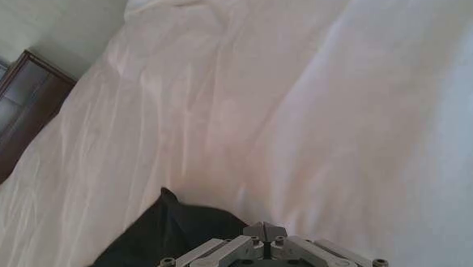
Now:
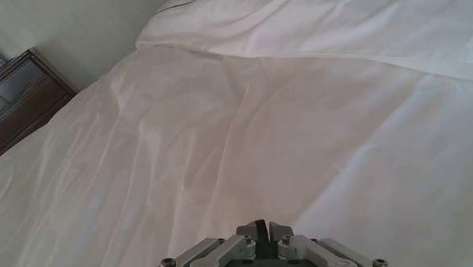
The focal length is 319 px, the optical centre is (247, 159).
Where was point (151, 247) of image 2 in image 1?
[169, 167]
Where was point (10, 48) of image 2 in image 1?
[8, 53]
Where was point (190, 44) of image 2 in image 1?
out of view
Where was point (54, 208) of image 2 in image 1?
[81, 169]
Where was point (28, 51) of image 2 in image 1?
[25, 52]
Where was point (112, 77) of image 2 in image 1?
[108, 52]
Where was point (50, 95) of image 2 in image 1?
[57, 91]
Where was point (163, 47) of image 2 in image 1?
[149, 9]
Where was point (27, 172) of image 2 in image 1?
[52, 152]
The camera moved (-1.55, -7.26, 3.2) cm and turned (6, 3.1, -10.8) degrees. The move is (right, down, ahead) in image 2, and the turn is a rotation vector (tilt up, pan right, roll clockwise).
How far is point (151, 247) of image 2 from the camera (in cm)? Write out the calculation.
In image 1: (169, 167)
Lens distortion: small
Without the rotation = (169, 167) rotated by (-6, -3.1, 10.8) degrees = (147, 184)
Shift in y = 184 − 247 = -63 px
Pixels from centre = 184 − 159 = 25 px
Depth = (focal length × move down − pixels from centre × move ahead) ÷ shift = (319 × (-7.26) − 25 × 3.2) ÷ (-63) = (-2315.94 − 80) ÷ (-63) = -2395.94 ÷ (-63) = 38.0 cm
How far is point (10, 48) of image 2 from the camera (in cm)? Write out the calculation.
In image 1: (8, 53)
Lens distortion: small
Without the rotation = (8, 53) rotated by (-6, -3.1, 10.8) degrees = (11, 41)
Shift in y = 41 − 48 = -7 px, too small to triangulate
Estimated depth ≈ 266.8 cm
